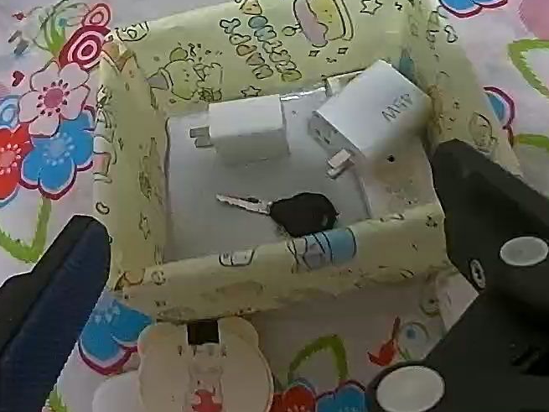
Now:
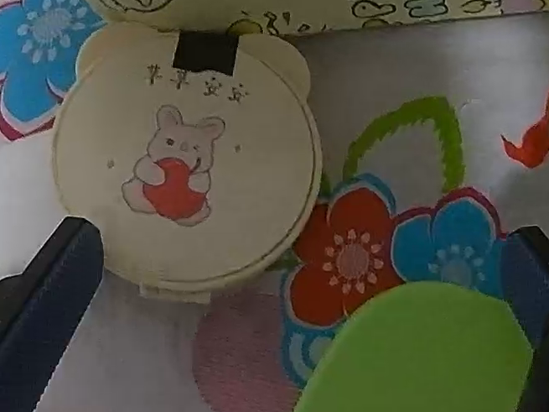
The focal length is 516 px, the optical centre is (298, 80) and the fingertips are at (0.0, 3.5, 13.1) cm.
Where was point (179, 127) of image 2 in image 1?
[200, 374]
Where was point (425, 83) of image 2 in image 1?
[323, 328]
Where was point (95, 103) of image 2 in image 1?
[157, 368]
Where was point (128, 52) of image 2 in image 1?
[166, 340]
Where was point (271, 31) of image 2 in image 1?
[234, 315]
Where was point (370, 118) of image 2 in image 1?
[296, 351]
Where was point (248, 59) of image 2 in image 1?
[224, 332]
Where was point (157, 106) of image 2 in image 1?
[187, 366]
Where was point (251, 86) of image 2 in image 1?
[230, 346]
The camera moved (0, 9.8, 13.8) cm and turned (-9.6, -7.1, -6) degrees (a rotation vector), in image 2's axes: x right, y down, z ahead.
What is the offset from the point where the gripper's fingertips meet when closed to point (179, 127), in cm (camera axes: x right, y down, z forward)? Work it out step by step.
In image 1: (200, 374)
Lens distortion: too large to triangulate
Depth ≈ 13.7 cm
Right of the camera = (x − centre x) × depth / focal length = (179 − 298) × 13.7 / 516 = -3.2 cm
Down from the camera = (y − centre y) × depth / focal length = (127 − 80) × 13.7 / 516 = 1.2 cm
From the fingertips = (right, down, depth) − fingertips = (-3.2, 1.2, 13.7) − (0.0, 3.5, 13.1) = (-3.2, -2.3, 0.6) cm
Is that point where the fingertips would close? no
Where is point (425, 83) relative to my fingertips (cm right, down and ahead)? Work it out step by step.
In image 1: (323, 328)
Lens distortion: too large to triangulate
Depth ≈ 15.4 cm
Right of the camera = (x − centre x) × depth / focal length = (425 − 298) × 15.4 / 516 = 3.8 cm
Down from the camera = (y − centre y) × depth / focal length = (83 − 80) × 15.4 / 516 = 0.1 cm
From the fingertips = (right, down, depth) − fingertips = (3.8, 0.1, 15.4) − (0.0, 3.5, 13.1) = (3.8, -3.4, 2.3) cm
Is that point where the fingertips would close? no
